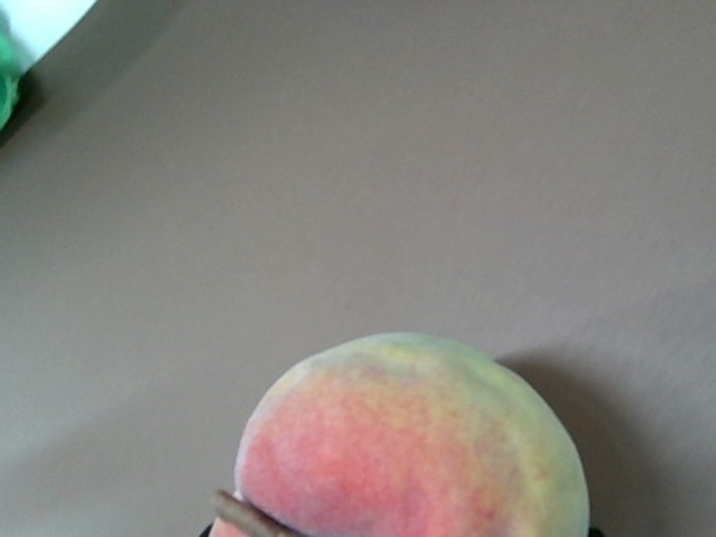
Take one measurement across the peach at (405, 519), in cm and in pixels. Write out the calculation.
Real size: about 7.2 cm
Opposite edges: (220, 519), (587, 519)
Apparent size = 587 - 220 = 367 px
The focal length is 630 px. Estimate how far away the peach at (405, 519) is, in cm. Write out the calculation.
Distance from the camera = focal length * real size / apparent size = 630 * 7.2 / 367 = 12.4 cm
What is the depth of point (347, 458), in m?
0.12
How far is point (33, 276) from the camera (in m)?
0.30
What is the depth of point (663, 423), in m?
0.15
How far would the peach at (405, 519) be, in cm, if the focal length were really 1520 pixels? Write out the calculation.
Distance from the camera = focal length * real size / apparent size = 1520 * 7.2 / 367 = 29.8 cm
